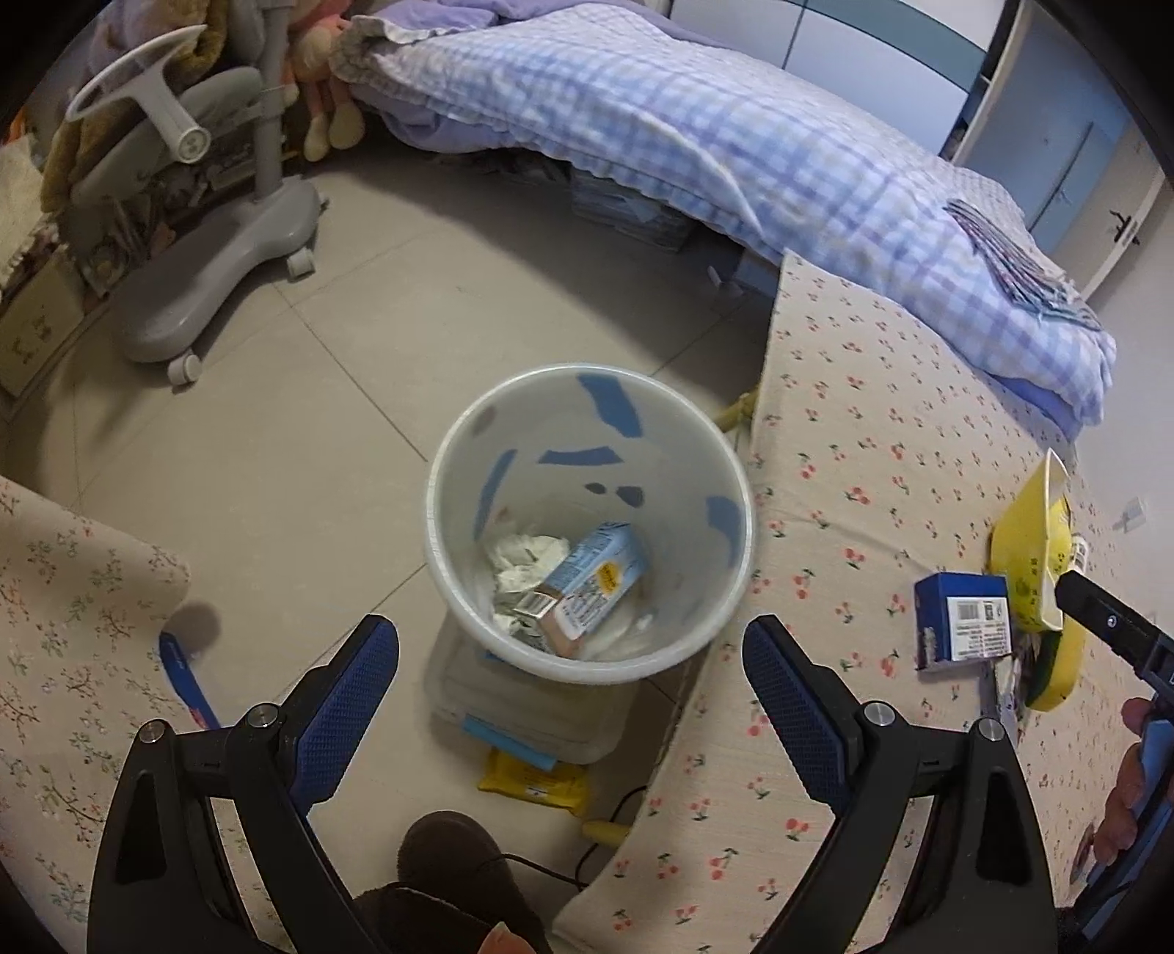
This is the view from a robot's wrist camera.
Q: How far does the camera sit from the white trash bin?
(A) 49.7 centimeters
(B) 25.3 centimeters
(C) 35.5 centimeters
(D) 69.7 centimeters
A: B
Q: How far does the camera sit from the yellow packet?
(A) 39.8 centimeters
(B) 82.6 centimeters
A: A
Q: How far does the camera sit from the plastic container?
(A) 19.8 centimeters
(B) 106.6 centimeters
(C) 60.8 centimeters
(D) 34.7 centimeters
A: D
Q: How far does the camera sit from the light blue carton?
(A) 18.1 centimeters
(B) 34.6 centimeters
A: B
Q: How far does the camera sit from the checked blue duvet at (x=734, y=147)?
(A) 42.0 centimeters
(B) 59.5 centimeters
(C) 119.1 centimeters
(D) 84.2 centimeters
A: A
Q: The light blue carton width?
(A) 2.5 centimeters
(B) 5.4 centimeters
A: B
